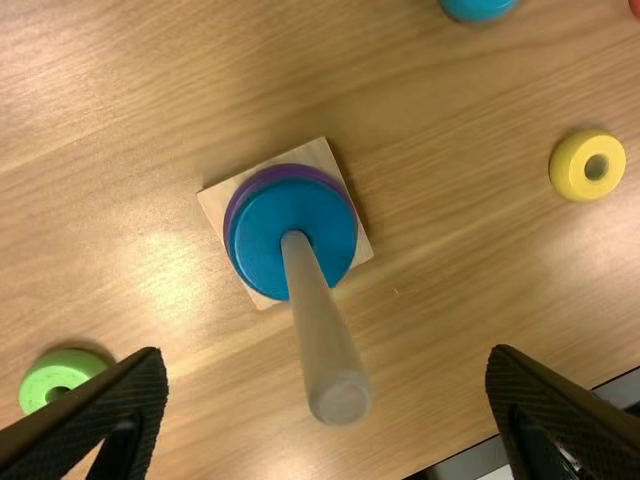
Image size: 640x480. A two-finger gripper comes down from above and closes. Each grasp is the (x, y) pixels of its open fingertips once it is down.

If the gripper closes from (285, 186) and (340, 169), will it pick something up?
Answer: No

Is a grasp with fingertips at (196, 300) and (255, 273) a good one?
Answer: No

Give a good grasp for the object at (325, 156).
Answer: [[253, 343], [377, 303]]

